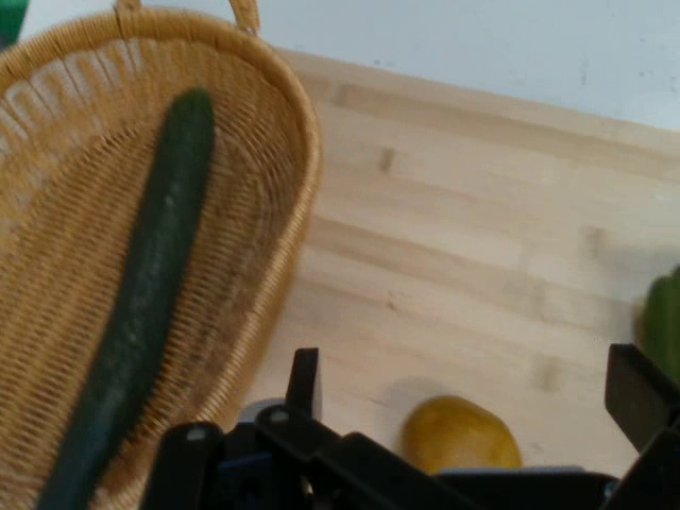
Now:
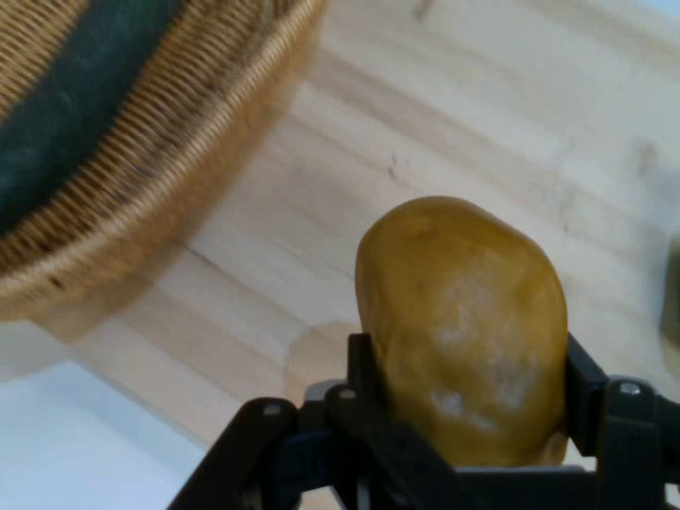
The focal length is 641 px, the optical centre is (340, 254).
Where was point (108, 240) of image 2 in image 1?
hidden
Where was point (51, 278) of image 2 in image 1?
hidden
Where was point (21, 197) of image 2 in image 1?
[121, 429]
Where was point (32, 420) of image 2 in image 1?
out of view
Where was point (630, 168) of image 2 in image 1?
[584, 254]
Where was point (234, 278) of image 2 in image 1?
hidden
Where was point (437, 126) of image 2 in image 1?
[419, 257]
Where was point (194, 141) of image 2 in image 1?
[237, 350]
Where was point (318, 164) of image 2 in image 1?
[331, 313]
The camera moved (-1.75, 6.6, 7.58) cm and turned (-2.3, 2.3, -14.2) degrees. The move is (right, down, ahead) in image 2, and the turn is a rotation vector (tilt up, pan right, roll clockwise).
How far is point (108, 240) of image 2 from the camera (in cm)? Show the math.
In image 1: hidden, so can't triangulate
Depth ~ 24.9 cm
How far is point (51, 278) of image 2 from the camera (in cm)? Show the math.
In image 1: hidden, so can't triangulate
Depth ~ 24.6 cm
